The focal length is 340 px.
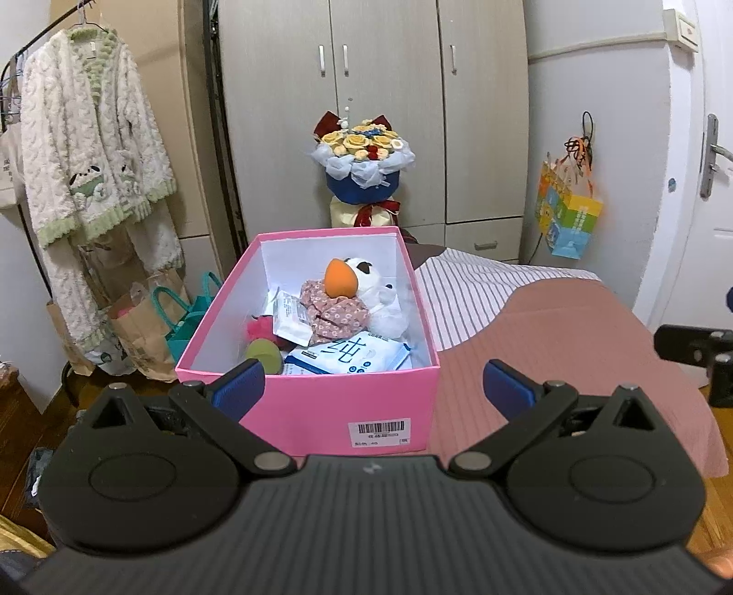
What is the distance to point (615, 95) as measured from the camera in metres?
0.613

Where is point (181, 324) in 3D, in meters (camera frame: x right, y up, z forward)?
(-0.626, -0.141, 1.006)

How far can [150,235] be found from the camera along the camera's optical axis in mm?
1020

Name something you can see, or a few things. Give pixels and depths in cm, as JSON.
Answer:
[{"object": "pink box", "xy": [321, 408], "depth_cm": 23.8}]

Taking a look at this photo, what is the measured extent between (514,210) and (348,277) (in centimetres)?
103.9

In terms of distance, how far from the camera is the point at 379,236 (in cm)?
46.9

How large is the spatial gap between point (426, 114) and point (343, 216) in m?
0.446

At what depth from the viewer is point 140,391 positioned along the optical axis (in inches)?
45.28

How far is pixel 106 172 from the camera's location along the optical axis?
0.699 meters

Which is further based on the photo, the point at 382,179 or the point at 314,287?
the point at 382,179

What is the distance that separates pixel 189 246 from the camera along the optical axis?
1.179 meters

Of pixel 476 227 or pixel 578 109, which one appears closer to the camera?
pixel 578 109

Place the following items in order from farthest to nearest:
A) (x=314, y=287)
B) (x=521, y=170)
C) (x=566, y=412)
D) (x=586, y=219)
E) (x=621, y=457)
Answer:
(x=521, y=170)
(x=586, y=219)
(x=314, y=287)
(x=566, y=412)
(x=621, y=457)

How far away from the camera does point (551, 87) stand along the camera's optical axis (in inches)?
35.61

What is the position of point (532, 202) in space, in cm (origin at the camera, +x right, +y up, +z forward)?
(62.5, 30.5, 118.6)

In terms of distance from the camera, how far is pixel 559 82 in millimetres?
855

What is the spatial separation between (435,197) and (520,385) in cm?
110.3

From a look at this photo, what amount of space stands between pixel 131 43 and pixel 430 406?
1394mm
